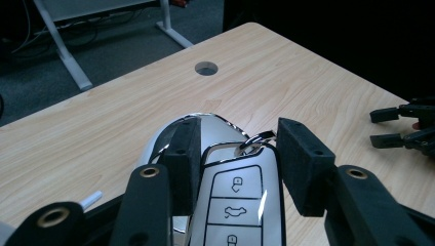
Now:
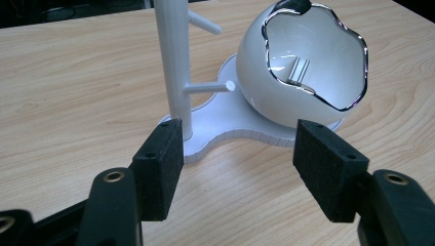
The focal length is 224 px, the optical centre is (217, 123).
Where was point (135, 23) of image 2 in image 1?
[32, 132]
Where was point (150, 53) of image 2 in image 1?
[53, 172]
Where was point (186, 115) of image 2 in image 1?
out of view
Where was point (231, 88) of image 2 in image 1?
out of view
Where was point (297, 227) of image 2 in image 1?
out of view
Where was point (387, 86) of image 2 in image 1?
hidden
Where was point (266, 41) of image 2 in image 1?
hidden
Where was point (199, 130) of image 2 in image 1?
out of view
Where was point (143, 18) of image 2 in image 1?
[40, 124]
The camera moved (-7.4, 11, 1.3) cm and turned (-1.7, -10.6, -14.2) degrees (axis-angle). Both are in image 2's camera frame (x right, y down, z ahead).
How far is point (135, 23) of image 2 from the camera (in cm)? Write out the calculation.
In image 1: (32, 132)
Lens distortion: small
With the camera's turn undone = (32, 132) rotated by (1.7, 10.6, 14.2) degrees = (96, 89)
Disparity in y = 89 - 23 = 66 px
Pixels from centre = 89 - 123 = -34 px
Depth = (focal length * move down - pixels from centre * move ahead) / disparity = (224 * 11 - (-34) * 1.3) / 66 = (2464 - (-44.2)) / 66 = 2508.2 / 66 = 38.0 cm
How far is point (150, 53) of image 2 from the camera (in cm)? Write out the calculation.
In image 1: (53, 172)
Lens distortion: small
With the camera's turn undone = (53, 172) rotated by (1.7, 10.6, 14.2) degrees = (105, 128)
Disparity in y = 128 - 53 = 75 px
Pixels from centre = 128 - 123 = 5 px
Depth = (focal length * move down - pixels from centre * move ahead) / disparity = (224 * 11 - 5 * 1.3) / 75 = (2464 - 6.5) / 75 = 2457.5 / 75 = 32.8 cm
